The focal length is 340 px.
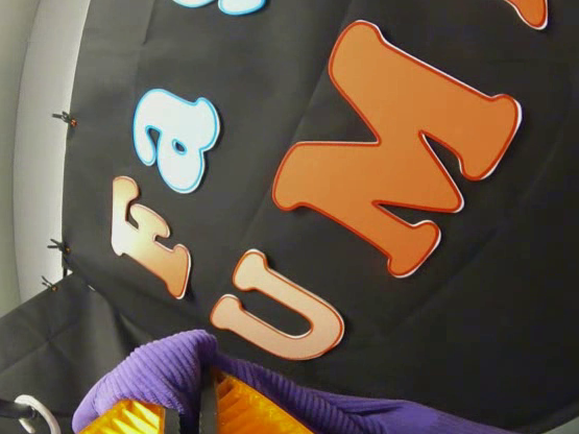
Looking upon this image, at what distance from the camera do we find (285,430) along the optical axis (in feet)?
0.279

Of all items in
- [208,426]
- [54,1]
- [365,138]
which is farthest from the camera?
[54,1]

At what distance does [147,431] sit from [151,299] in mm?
819

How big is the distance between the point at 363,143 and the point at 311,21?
243 mm

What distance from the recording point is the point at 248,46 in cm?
53.4

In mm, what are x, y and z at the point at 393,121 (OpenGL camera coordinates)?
(171, 163, -488)

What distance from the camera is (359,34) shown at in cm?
44.9

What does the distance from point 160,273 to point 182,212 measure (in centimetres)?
20.6

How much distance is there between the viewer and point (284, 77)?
0.530m

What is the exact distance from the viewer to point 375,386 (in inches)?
27.36

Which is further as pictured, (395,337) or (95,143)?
(95,143)

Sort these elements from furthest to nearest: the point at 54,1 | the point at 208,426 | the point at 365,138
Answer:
the point at 54,1, the point at 365,138, the point at 208,426

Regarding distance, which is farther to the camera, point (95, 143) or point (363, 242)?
point (95, 143)

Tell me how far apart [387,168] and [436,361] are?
48.3cm

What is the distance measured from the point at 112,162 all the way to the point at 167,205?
218 mm

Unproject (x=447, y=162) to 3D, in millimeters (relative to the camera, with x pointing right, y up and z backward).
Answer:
(255, 94, -480)

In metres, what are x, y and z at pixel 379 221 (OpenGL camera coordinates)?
(0.154, -0.008, -0.554)

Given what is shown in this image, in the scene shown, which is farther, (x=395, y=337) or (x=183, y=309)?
(x=183, y=309)

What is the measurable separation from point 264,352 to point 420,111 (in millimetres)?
666

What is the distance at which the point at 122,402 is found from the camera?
0.292 feet

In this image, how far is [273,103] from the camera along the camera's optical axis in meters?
0.557

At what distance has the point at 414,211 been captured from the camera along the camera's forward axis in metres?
0.527

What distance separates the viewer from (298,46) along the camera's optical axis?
497 millimetres
